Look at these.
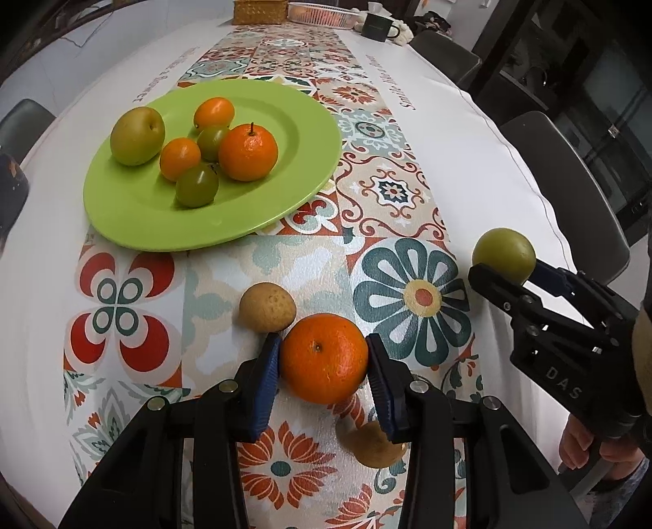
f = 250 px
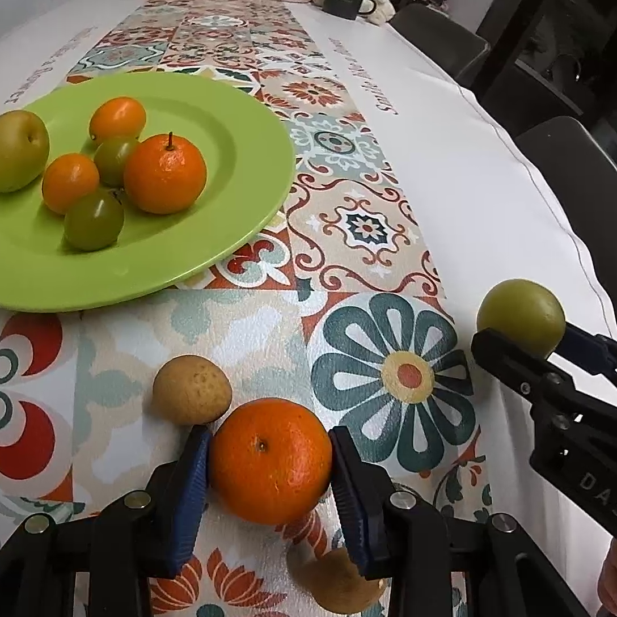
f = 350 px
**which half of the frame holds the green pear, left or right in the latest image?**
left

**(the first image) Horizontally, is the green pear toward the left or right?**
left

